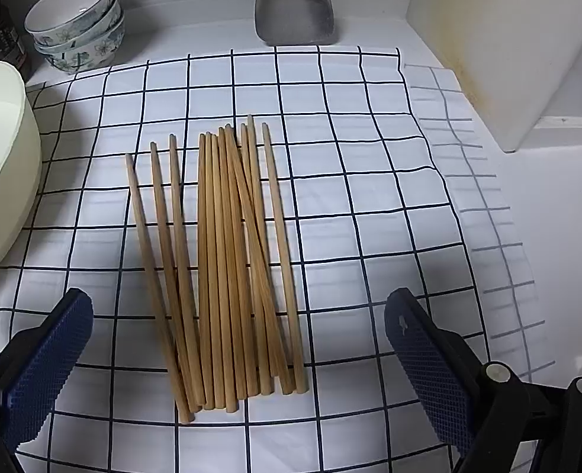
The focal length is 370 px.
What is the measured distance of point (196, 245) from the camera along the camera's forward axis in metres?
0.28

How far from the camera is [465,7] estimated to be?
1.099ft

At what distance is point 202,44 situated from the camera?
1.326 feet

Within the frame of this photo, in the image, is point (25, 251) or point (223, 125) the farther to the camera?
point (223, 125)

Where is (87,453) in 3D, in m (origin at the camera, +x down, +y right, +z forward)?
(0.158, -0.134, 0.193)

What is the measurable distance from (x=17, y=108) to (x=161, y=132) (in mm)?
181

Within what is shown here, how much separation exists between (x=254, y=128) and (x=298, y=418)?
255 mm

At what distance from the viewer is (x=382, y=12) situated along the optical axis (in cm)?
45.6

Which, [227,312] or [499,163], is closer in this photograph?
[227,312]

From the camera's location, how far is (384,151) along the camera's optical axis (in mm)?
333

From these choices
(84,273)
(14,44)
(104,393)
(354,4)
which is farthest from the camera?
(354,4)

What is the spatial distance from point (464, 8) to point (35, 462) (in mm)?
606

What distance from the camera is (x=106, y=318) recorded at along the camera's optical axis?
0.24 metres

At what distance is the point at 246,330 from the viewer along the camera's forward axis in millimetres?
248

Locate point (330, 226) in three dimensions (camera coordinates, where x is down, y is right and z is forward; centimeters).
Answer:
(-0.8, 3.2, 29.6)

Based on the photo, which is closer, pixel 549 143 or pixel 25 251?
pixel 25 251

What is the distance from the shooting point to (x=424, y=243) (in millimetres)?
293

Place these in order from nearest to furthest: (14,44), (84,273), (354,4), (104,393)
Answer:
1. (104,393)
2. (84,273)
3. (14,44)
4. (354,4)

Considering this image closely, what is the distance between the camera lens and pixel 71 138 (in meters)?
0.32

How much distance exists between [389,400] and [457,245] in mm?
140

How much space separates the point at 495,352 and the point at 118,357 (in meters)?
0.29

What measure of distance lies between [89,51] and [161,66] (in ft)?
0.29

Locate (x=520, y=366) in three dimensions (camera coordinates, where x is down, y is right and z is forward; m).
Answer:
(0.112, 0.195, 0.249)
